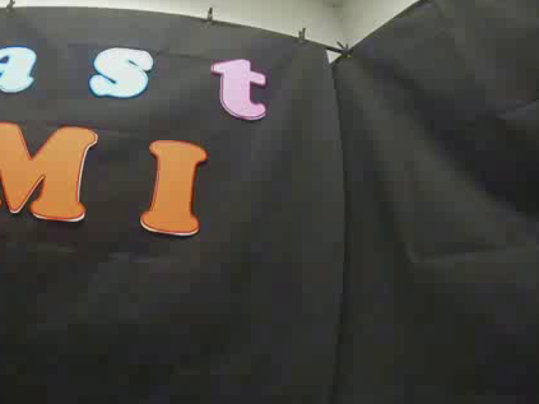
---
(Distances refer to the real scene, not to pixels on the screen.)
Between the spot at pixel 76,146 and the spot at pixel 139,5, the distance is 0.82 m.
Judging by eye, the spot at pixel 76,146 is 1.14 m from the camera.
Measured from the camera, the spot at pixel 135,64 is 1.30 m away.
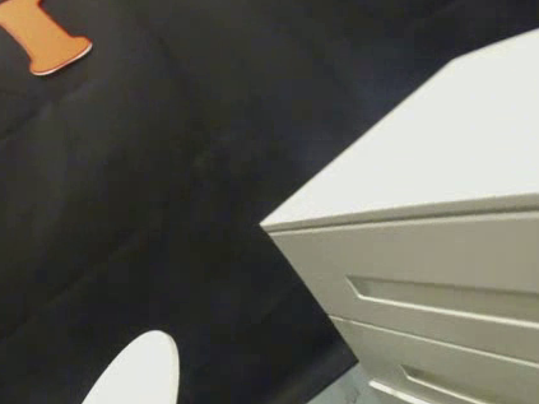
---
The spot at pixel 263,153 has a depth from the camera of 1.05 m.
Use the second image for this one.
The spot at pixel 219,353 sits 0.98 m from the camera.
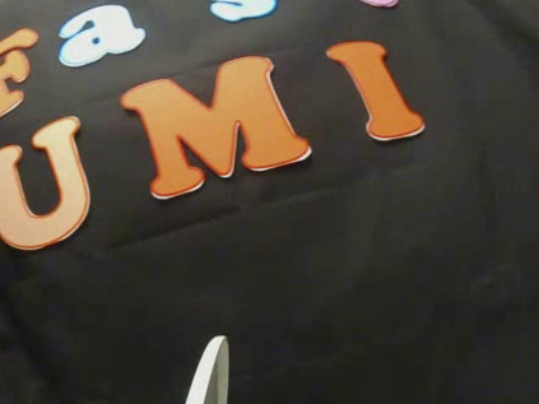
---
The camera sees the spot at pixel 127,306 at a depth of 0.92 m.
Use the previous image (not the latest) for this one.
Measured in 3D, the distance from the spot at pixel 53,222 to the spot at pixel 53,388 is 0.47 m.
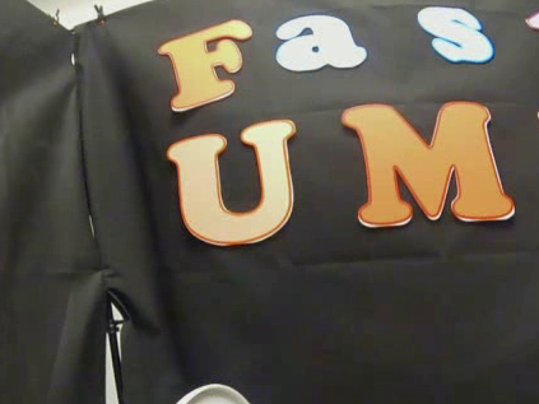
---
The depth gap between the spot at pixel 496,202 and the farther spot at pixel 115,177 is 0.27 m.
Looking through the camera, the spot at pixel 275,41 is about 1.13 m away.
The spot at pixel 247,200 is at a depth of 1.05 m.
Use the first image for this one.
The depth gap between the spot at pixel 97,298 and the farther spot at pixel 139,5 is 0.46 m.
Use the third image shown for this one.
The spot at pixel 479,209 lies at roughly 0.98 m from the camera.
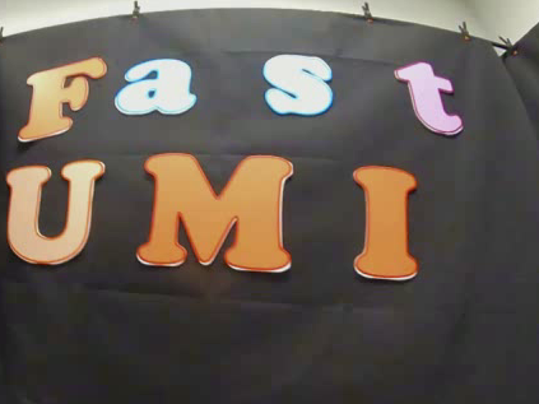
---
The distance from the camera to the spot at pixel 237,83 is 1.17 m.
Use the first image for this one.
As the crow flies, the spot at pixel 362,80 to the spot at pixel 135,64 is 0.77 m.
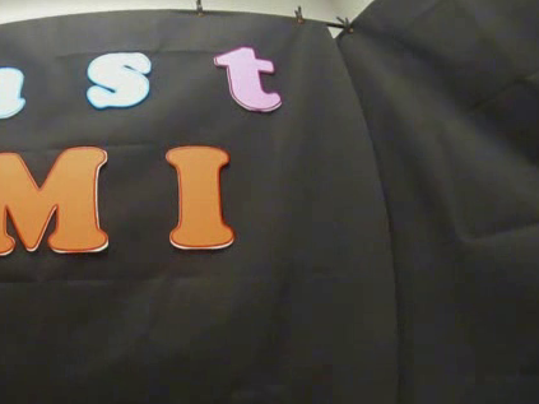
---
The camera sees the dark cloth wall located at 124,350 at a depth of 0.91 m.
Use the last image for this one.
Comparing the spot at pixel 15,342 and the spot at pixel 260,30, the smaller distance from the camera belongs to the spot at pixel 15,342.
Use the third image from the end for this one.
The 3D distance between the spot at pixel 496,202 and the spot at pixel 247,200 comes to 0.62 m.
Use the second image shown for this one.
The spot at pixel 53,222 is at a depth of 0.82 m.
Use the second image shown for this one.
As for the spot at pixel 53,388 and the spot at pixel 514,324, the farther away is the spot at pixel 53,388.
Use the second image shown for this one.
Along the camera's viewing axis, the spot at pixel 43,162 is 0.82 m out.
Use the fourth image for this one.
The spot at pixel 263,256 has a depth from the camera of 1.02 m.
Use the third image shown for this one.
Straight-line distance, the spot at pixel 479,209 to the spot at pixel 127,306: 0.92 m.
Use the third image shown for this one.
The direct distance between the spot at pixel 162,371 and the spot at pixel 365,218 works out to 0.64 m.
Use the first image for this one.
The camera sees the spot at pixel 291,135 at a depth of 1.37 m.
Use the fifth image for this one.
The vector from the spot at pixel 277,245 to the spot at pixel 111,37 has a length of 0.97 m.
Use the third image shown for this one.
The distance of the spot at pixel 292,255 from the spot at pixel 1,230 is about 0.75 m.
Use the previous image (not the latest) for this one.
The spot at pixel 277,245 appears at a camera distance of 1.00 m.
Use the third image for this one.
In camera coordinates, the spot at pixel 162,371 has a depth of 0.91 m.
